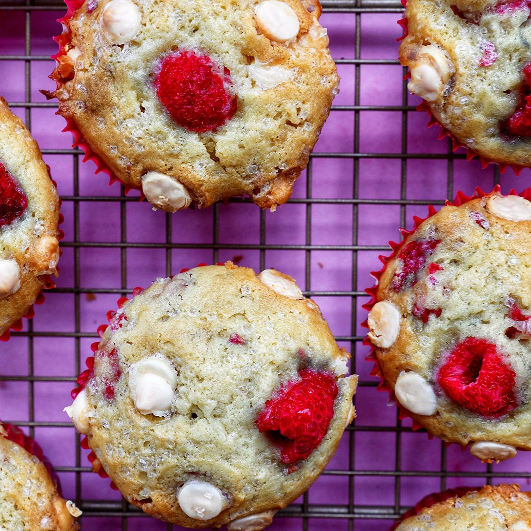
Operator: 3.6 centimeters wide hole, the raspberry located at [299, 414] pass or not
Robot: Yes
